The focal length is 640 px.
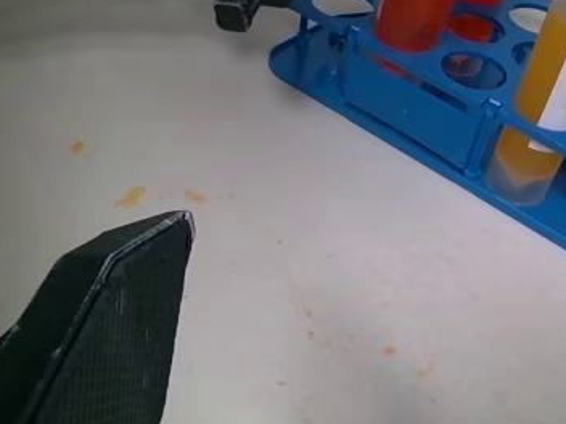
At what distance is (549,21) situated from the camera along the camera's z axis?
0.205 meters

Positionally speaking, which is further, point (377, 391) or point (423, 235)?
point (423, 235)

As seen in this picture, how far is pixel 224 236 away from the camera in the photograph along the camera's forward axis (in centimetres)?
24.7

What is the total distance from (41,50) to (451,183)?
20.5cm

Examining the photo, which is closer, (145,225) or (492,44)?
(145,225)

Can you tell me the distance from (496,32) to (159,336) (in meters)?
0.239

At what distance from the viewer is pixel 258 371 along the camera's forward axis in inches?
8.22

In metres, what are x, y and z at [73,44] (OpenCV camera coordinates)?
(-0.102, -0.083, 0.323)

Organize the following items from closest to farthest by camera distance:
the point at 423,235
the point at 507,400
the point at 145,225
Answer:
the point at 145,225, the point at 507,400, the point at 423,235

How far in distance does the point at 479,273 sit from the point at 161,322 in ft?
0.586

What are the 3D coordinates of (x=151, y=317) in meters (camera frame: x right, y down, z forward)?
(-0.017, 0.014, 0.085)

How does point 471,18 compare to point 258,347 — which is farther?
point 471,18

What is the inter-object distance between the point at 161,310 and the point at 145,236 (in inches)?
0.41

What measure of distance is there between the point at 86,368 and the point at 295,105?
0.248 meters

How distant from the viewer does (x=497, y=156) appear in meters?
0.245

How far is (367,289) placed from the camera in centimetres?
23.3

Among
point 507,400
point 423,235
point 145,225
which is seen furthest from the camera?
point 423,235

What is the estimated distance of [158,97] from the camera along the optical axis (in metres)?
0.301

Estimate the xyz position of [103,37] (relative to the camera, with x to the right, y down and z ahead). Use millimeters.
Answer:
(-89, -88, 328)

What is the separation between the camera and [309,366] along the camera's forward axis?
211 millimetres

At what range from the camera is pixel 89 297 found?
0.232ft

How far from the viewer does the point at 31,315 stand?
0.069 metres

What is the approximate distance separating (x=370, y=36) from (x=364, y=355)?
0.130 meters
